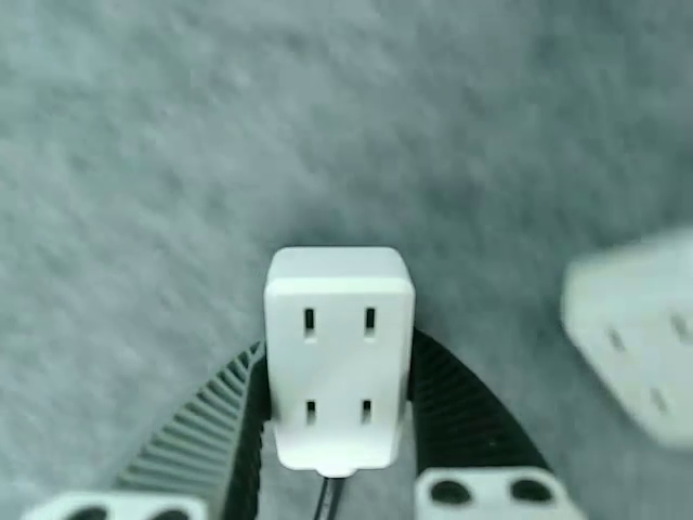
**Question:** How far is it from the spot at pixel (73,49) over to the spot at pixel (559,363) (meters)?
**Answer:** 0.131

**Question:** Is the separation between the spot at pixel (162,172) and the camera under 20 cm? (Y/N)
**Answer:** Y

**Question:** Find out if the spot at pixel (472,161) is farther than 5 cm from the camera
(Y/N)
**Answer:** Y

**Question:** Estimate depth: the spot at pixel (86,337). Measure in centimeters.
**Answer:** 11.7

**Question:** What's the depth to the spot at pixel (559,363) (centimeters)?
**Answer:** 12.6

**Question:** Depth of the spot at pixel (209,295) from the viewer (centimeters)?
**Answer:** 11.5

